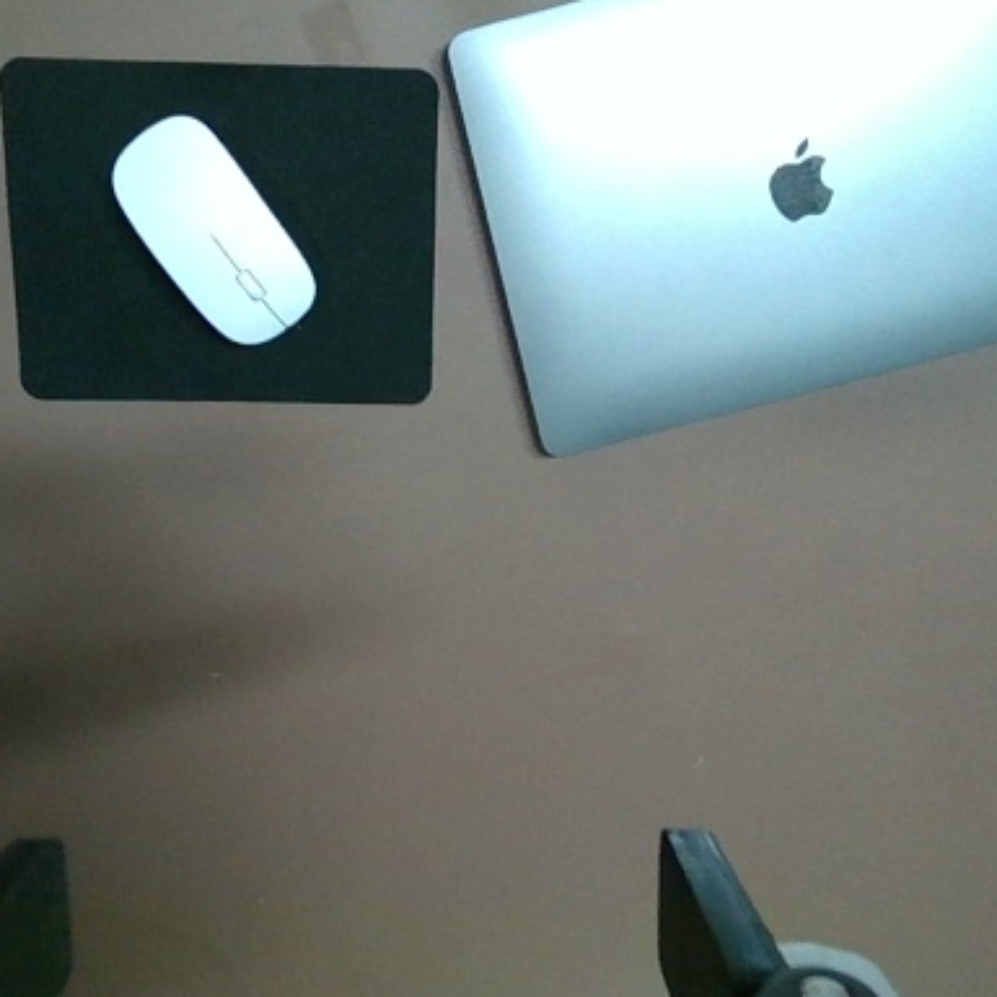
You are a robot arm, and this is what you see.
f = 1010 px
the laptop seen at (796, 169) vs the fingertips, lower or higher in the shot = higher
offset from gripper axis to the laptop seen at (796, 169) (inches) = 7.3 to the right and 7.2 up
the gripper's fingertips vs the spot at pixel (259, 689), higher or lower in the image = lower
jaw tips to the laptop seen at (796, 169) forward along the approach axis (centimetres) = 34.0
